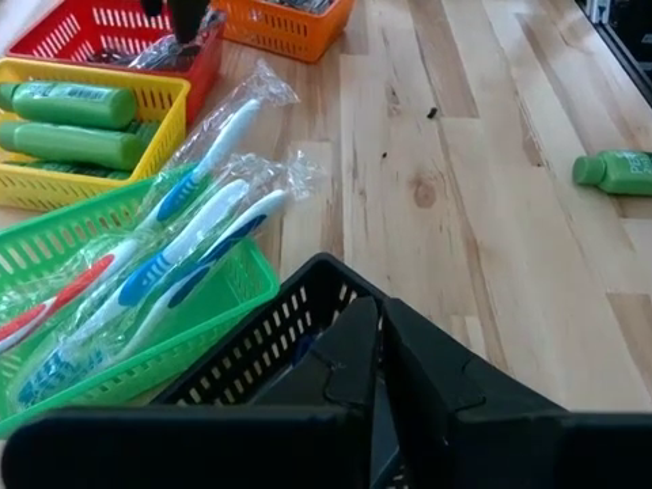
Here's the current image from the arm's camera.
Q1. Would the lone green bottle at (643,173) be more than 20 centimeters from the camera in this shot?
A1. Yes

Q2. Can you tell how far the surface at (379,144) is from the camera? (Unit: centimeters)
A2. 39.5 centimeters

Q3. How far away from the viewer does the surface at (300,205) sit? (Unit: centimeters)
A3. 34.9 centimeters

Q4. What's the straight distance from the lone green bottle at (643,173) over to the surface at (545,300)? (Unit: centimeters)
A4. 15.0 centimeters

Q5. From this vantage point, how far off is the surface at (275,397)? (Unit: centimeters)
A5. 6.2 centimeters

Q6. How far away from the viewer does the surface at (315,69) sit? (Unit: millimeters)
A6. 464 millimeters

